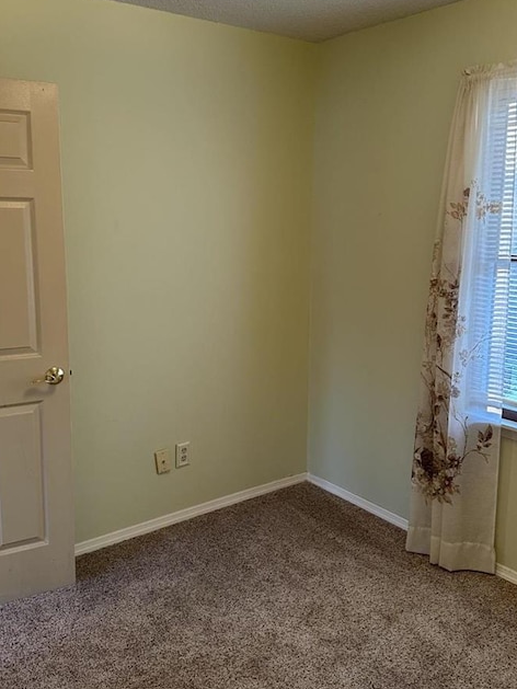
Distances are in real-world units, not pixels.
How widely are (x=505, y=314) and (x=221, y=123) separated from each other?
5.42 ft

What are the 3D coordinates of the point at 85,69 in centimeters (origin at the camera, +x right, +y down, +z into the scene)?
(-75, -120, 275)

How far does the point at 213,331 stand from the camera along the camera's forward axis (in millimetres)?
3366

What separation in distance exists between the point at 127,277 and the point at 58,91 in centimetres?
86

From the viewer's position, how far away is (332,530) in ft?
10.8

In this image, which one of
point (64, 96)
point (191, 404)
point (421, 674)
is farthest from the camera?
point (191, 404)

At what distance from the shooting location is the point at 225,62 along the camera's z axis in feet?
10.4

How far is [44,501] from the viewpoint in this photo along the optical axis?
2.69 m

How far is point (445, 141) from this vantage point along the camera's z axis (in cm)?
290

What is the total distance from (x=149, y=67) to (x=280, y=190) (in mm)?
957

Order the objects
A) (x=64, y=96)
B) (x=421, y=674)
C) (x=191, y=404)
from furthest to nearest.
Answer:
1. (x=191, y=404)
2. (x=64, y=96)
3. (x=421, y=674)

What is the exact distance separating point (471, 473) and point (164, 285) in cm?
167

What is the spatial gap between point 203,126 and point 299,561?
7.03ft

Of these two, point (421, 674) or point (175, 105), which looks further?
point (175, 105)

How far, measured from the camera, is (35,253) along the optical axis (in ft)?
8.24

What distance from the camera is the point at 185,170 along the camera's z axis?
3.12 m

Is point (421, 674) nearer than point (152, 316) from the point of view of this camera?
Yes

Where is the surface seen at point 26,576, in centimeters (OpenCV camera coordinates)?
(-97, 97, 270)

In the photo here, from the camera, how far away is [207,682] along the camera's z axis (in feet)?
7.31

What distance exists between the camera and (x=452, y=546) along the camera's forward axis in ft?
9.50

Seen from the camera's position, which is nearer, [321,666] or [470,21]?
[321,666]

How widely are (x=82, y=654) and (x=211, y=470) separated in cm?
128

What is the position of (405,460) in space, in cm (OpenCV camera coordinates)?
(75, 59, 329)
